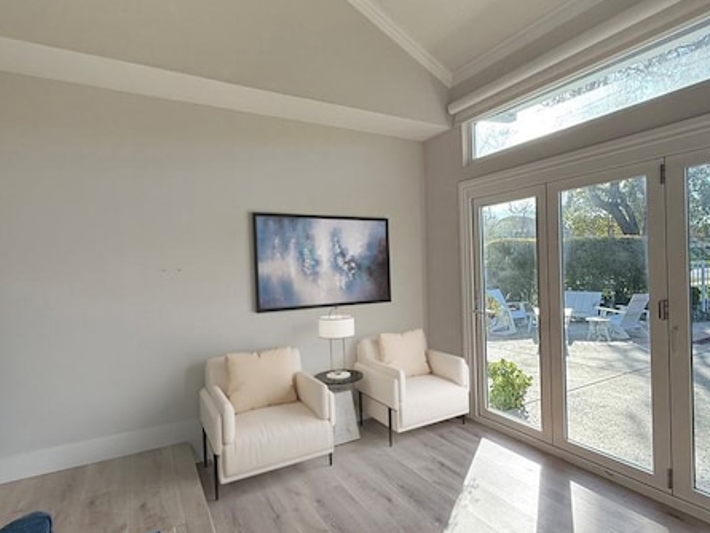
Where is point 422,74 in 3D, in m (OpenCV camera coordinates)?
(0.65, -1.80, 3.88)

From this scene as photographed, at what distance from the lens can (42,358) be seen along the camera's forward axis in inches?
122

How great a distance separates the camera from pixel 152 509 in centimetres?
257

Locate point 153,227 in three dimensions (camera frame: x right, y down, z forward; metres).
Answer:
(-1.50, -0.30, 3.39)

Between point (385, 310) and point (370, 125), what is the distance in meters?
1.83

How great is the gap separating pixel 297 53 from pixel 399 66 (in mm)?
965

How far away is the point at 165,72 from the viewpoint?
9.64 ft

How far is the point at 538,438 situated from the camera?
3240mm

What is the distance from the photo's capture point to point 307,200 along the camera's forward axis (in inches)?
154

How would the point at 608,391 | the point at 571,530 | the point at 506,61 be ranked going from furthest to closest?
the point at 506,61, the point at 608,391, the point at 571,530

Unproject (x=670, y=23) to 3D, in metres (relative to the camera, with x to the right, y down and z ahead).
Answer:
(1.86, -1.43, 2.27)

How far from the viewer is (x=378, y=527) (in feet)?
7.87

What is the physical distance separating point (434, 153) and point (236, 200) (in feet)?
6.78

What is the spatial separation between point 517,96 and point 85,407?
13.2ft

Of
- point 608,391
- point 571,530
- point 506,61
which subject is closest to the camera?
point 571,530

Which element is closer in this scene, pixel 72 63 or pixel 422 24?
pixel 72 63

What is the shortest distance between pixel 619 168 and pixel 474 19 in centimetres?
171

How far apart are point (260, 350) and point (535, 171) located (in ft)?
8.98

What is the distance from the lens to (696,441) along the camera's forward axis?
7.38 feet

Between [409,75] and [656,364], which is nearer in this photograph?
[656,364]

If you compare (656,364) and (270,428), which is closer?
(656,364)

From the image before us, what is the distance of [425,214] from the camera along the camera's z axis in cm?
453

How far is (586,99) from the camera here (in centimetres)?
287
